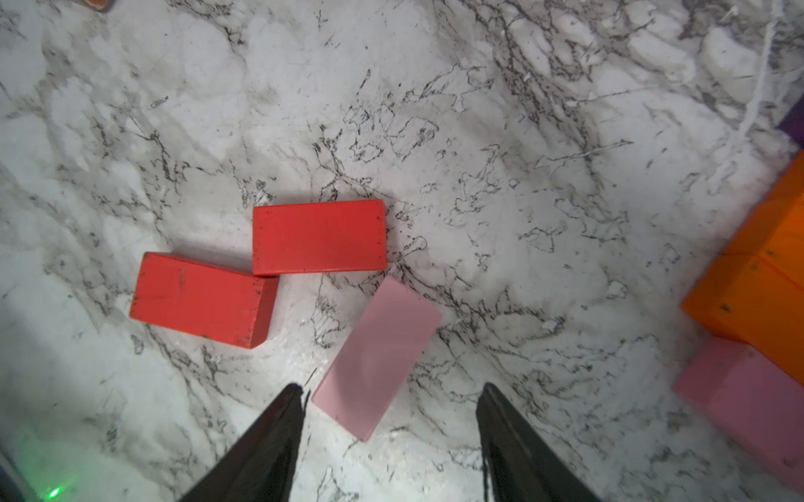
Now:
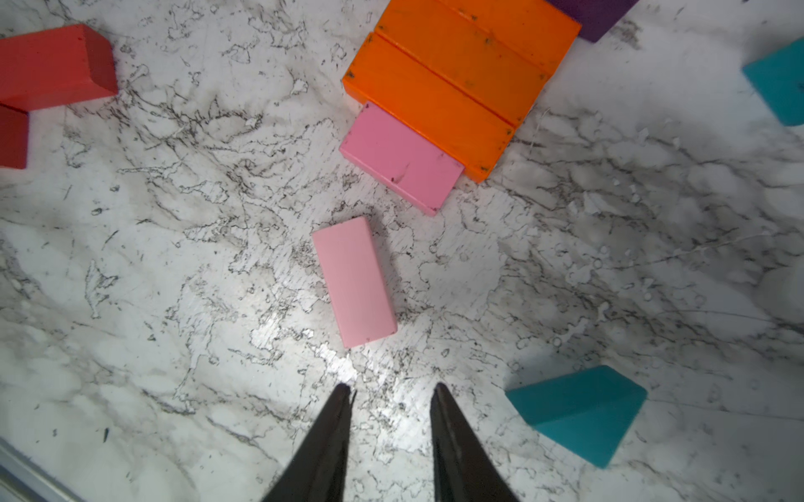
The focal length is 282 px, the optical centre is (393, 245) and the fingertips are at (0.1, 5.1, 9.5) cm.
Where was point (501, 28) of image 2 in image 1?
out of view
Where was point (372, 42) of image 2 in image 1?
[757, 270]
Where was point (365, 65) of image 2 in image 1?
[748, 299]
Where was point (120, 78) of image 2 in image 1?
[391, 249]
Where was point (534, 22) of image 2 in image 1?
out of view
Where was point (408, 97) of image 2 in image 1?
out of view
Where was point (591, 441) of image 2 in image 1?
out of view
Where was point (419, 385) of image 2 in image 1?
out of view
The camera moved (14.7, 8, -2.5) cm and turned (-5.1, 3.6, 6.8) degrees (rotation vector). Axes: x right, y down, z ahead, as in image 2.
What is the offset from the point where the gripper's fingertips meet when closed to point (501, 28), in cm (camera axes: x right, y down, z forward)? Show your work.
Same point in image 1: out of view, so can't triangulate
Depth ≈ 14.5 cm
Right of the camera ≈ 5.6 cm
Down from the camera ≈ -10.5 cm
Offset = (right, down, depth) − fingertips = (5.6, -10.5, 14.5) − (0.1, 5.1, 9.5) = (5.5, -15.6, 5.0) cm
If I closed now, would that point be between the fingertips? no
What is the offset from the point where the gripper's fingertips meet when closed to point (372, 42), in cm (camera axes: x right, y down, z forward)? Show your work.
Same point in image 1: (757, 270)
Lens distortion: small
With the camera's turn undone = (757, 270) rotated by (5.1, -3.6, -6.8) degrees = (713, 205)
Parallax in x = 713 − 372 = 341 px
Pixels from centre = 713 − 393 = 320 px
Depth = (focal length × move right − pixels from centre × move ahead) ÷ parallax = (282 × 14.7 − 320 × (-2.5)) ÷ 341 = (4145.4 − (-800)) ÷ 341 = 4945.4 ÷ 341 = 14.5 cm
Right of the camera ≈ -1.1 cm
Down from the camera ≈ -9.7 cm
Offset = (right, down, depth) − fingertips = (-1.1, -9.7, 14.5) − (0.1, 5.1, 9.5) = (-1.2, -14.8, 5.0) cm
If I closed now, would that point be between the fingertips? no
